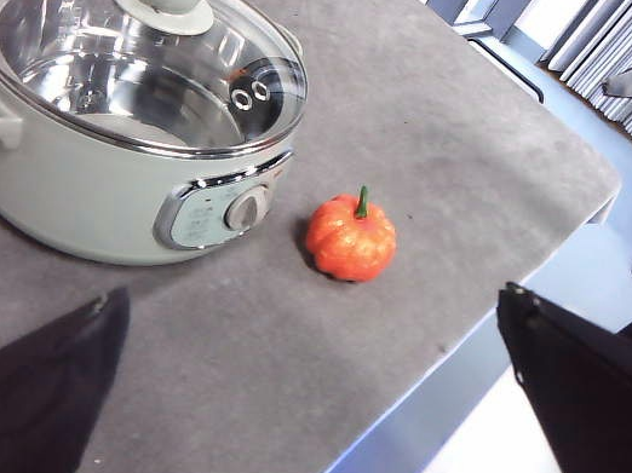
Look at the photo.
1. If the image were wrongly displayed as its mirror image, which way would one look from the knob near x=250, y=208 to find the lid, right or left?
right
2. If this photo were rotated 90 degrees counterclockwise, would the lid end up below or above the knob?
below
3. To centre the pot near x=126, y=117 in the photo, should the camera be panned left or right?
left
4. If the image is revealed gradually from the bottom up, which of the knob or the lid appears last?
the lid
